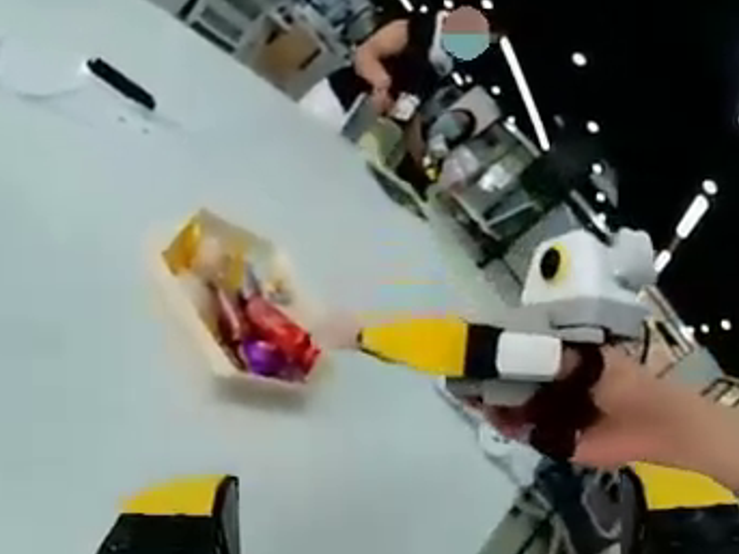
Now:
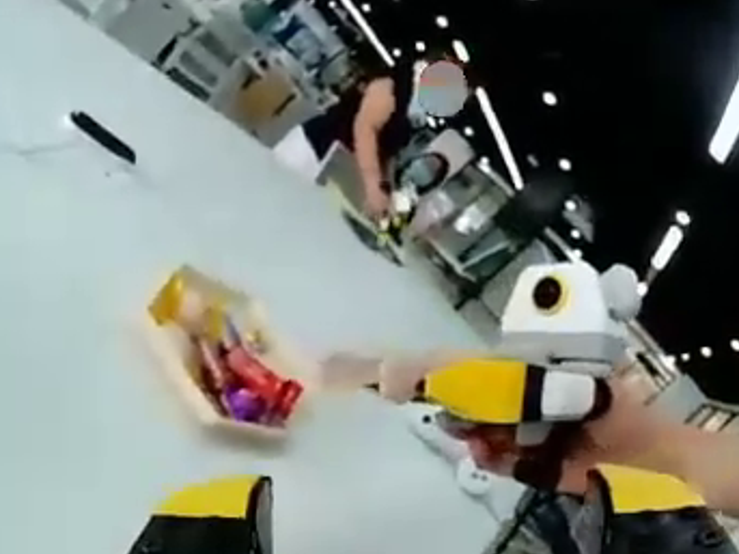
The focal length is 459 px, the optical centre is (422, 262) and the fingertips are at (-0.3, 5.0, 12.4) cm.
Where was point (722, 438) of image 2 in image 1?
[736, 415]
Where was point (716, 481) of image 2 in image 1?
[730, 461]
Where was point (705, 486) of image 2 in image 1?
[722, 470]
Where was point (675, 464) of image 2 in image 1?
[689, 442]
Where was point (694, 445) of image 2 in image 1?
[708, 421]
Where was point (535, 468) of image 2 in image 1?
[550, 438]
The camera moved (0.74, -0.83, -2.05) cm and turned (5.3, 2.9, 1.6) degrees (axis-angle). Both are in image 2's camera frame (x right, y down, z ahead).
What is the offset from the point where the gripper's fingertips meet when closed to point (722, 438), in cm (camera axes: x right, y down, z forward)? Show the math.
Same point in image 1: (736, 415)
Lens distortion: too large to triangulate
Depth by eye ≈ 25.8 cm
Right of the camera ≈ 21.4 cm
Down from the camera ≈ 12.5 cm
Offset = (right, down, depth) − fingertips = (21.4, 12.5, 25.8) − (-0.3, 5.0, 12.4) = (21.7, 7.5, 13.4) cm
Between the fingers? no
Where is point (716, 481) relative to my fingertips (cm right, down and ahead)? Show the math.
Same point in image 1: (730, 461)
Lens distortion: too large to triangulate
Depth by eye ≈ 24.4 cm
Right of the camera ≈ 20.5 cm
Down from the camera ≈ 15.2 cm
Offset = (right, down, depth) − fingertips = (20.5, 15.2, 24.4) − (-0.3, 5.0, 12.4) = (20.8, 10.2, 12.0) cm
Between the fingers? no
